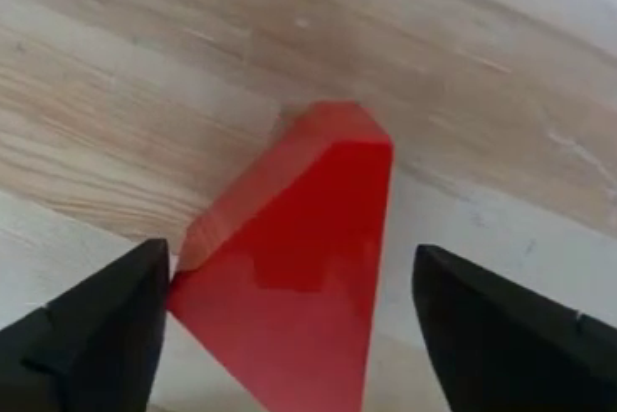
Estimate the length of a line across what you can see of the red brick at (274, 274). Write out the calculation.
Actual size: about 6.0 cm
Opposite edges: (259, 404), (293, 117)
Size in the image = sqrt((293 - 259)^2 + (404 - 117)^2) = 289 px
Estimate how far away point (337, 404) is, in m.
0.111
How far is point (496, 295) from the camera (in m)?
0.080
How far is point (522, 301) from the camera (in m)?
0.078
